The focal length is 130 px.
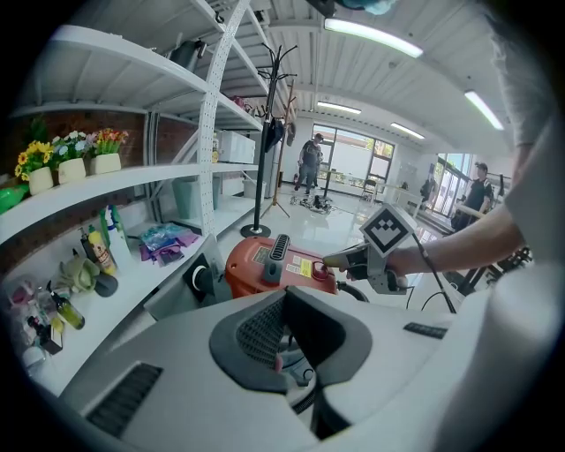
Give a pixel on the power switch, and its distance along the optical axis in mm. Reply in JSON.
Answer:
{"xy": [320, 271], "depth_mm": 291}

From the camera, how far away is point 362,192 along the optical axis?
16.013 ft

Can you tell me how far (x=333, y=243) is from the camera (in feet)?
4.286

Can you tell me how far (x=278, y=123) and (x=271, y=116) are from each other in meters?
0.090

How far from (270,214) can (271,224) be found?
31.3 cm

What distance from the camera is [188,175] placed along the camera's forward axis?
0.526 metres

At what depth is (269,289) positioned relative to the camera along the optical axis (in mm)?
225

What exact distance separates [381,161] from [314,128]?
9.961 feet

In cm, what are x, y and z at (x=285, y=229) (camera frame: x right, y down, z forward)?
(2.0, 5.5, 144.1)

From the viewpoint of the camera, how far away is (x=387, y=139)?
13.043 ft

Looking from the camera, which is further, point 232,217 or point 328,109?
point 328,109

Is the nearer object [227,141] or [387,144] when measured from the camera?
[227,141]

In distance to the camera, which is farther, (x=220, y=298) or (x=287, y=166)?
(x=287, y=166)

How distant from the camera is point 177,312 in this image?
209mm

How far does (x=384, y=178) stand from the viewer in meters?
4.672

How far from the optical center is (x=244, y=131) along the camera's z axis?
54.28 inches

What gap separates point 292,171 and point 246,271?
16.615 feet

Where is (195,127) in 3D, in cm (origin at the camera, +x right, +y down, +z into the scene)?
(-89.2, -97.8, 102.8)
